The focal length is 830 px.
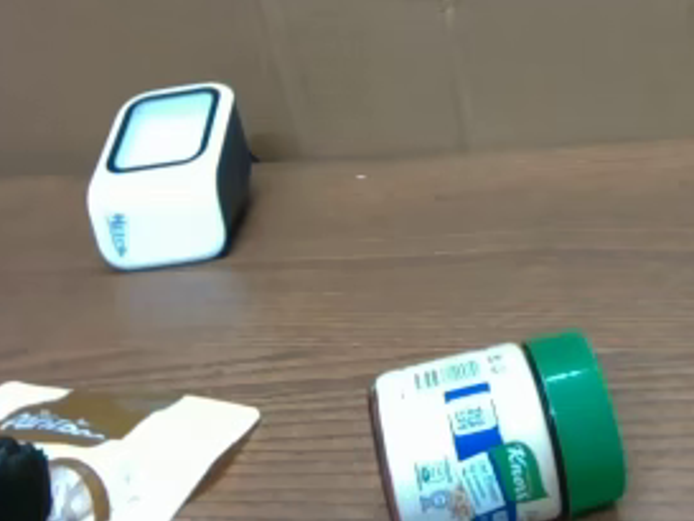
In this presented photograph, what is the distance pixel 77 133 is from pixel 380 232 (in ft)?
1.20

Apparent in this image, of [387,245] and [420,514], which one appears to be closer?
[420,514]

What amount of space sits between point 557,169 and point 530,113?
5.7cm

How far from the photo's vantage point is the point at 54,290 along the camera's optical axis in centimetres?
59.0

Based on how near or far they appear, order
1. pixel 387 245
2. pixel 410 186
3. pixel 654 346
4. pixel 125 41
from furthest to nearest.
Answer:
pixel 125 41, pixel 410 186, pixel 387 245, pixel 654 346

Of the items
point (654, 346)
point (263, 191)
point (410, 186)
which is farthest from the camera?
point (263, 191)

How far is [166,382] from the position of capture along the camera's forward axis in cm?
46.5

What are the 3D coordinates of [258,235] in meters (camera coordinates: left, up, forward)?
(0.060, 0.019, 0.600)

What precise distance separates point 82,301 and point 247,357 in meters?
0.16

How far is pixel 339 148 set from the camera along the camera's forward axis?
27.22 inches

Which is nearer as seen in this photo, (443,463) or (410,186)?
(443,463)

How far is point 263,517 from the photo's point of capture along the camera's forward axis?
364mm

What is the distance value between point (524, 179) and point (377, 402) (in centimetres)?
32.1

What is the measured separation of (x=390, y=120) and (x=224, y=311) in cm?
22.8

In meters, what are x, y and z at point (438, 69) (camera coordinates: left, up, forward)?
(-0.071, 0.147, 0.622)

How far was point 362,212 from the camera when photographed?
59.1 cm

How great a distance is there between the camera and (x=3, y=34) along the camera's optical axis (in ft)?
2.49

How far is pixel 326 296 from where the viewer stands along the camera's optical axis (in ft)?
1.66

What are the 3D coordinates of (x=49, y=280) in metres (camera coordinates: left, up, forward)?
(0.202, -0.012, 0.608)

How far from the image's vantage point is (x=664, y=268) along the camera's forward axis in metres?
0.44

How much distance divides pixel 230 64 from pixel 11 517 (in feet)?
2.04

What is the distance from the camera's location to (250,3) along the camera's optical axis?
650mm
